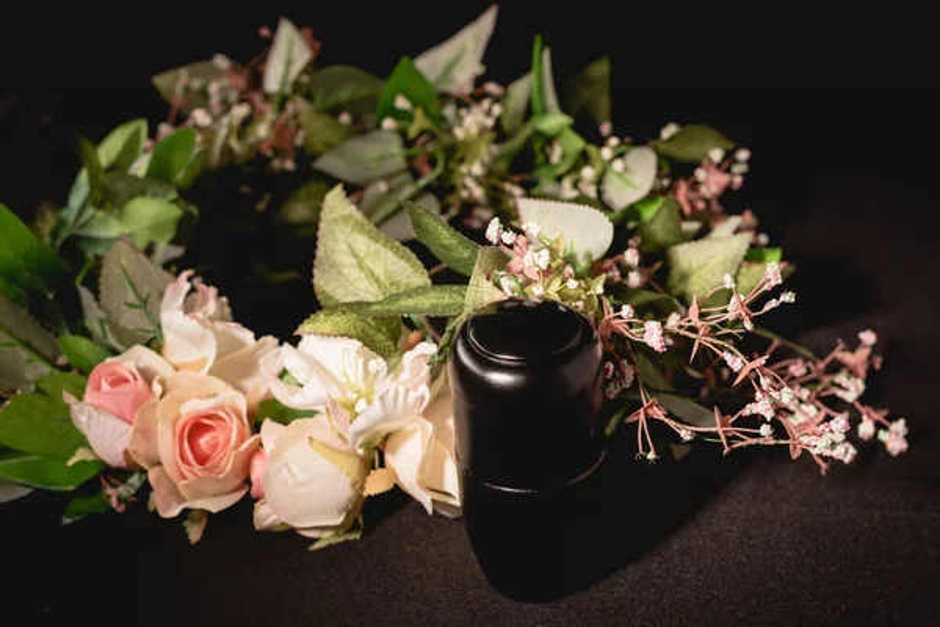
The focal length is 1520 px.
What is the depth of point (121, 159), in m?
1.032
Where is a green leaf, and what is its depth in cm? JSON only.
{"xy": [414, 303], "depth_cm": 80.2}
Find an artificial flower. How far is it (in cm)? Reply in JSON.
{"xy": [353, 386], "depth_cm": 81.8}
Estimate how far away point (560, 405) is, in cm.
73.7
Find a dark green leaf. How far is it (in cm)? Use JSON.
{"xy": [356, 329], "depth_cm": 81.3}
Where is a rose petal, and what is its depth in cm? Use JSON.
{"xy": [411, 458], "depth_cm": 82.1}
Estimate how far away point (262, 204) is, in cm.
108.6
